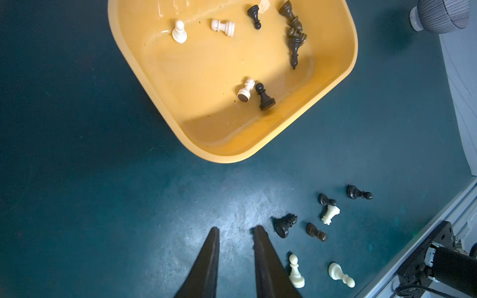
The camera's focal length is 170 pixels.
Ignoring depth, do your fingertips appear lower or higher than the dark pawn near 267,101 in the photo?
The fingertips are lower in the photo.
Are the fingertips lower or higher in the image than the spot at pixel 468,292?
The fingertips are higher in the image.
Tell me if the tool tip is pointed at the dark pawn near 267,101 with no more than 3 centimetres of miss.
nope
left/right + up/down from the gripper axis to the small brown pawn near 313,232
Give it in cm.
It's 11.0 centimetres right and 12.3 centimetres down.
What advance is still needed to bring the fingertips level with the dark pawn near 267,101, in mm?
I'd say 145 millimetres.
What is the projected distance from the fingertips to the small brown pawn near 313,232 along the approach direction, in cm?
9.7 centimetres in the pointing direction.
